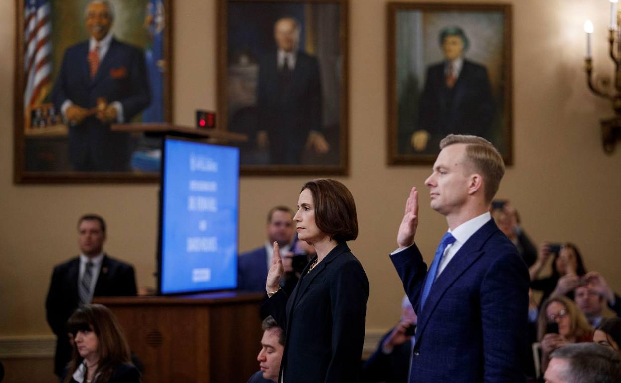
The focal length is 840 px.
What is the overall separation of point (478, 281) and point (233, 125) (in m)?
5.19

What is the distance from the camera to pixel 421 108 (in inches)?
305

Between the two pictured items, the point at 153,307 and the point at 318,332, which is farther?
the point at 153,307

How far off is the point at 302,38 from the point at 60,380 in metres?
4.11

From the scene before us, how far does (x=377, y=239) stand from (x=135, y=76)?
2.64m

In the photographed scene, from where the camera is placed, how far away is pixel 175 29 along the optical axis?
757 centimetres

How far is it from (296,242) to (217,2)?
2551 millimetres

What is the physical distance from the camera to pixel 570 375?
2.63 meters

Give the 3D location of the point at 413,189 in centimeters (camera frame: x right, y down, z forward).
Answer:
(35, -1, 288)

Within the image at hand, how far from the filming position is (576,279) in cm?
618

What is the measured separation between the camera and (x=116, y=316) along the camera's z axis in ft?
16.8

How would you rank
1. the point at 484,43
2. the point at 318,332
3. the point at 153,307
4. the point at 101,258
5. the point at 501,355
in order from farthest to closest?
the point at 484,43 > the point at 101,258 > the point at 153,307 > the point at 318,332 > the point at 501,355

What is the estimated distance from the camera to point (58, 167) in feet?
24.2

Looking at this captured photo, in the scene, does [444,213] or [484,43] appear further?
[484,43]

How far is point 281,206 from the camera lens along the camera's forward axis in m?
7.50

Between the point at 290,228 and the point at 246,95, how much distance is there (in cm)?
145

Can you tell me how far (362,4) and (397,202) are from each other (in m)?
1.86

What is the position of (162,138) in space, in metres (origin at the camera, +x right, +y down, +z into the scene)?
(-0.93, -0.33, 5.25)

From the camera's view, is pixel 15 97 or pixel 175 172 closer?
pixel 175 172

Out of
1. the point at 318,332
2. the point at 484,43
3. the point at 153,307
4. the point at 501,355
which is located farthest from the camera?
the point at 484,43

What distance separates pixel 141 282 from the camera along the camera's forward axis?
24.5 ft

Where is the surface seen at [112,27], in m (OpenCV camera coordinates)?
(-1.77, -1.47, 7.50)

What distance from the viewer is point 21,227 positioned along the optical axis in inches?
289
